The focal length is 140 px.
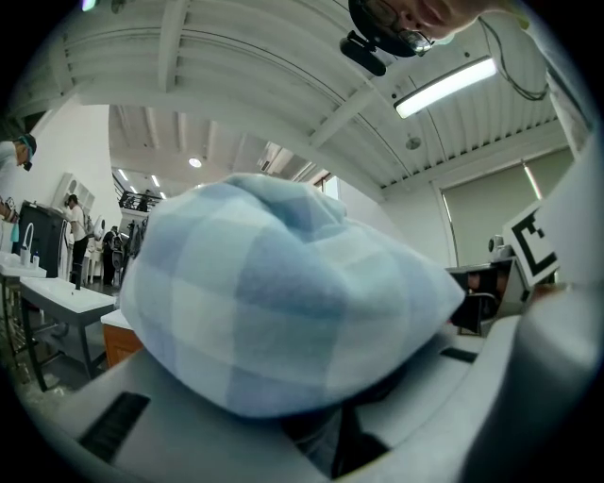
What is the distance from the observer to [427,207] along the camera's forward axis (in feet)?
6.825

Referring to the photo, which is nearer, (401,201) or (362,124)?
(362,124)

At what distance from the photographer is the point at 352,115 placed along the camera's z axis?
3.991 feet

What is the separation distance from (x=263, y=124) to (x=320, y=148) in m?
0.827

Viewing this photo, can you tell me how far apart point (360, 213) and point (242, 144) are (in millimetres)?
5256

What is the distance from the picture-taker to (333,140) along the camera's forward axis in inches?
69.55

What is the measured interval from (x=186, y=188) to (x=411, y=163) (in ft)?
25.558

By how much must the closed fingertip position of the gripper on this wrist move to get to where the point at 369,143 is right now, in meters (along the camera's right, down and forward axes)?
(1.004, -1.515, 1.655)

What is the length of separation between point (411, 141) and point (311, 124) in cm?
126.1

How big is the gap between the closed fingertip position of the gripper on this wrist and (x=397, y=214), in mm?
3213

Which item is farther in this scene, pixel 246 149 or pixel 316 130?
pixel 246 149

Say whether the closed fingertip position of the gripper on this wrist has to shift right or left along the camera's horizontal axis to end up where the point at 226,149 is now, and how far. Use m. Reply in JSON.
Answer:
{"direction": "left", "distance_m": 3.235}

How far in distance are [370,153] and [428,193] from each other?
1.362 m

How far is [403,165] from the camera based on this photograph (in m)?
2.061

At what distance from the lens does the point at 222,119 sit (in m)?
1.183

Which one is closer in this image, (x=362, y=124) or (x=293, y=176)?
(x=362, y=124)

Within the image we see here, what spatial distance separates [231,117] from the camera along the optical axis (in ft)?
3.895

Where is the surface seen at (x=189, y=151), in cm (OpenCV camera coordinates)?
(-514.5, -414.7, 487.4)

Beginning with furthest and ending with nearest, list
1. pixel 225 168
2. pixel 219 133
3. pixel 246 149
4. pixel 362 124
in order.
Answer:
pixel 225 168
pixel 246 149
pixel 219 133
pixel 362 124

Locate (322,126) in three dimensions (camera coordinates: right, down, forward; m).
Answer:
(0.267, -1.480, 1.535)

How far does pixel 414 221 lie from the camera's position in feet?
7.461

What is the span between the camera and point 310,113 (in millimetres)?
1411

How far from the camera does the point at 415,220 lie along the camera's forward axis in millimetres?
2257

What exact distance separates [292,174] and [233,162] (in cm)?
287.7

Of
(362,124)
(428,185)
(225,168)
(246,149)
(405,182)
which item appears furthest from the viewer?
(225,168)

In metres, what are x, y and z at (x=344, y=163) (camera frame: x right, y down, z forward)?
(0.699, -1.260, 2.080)
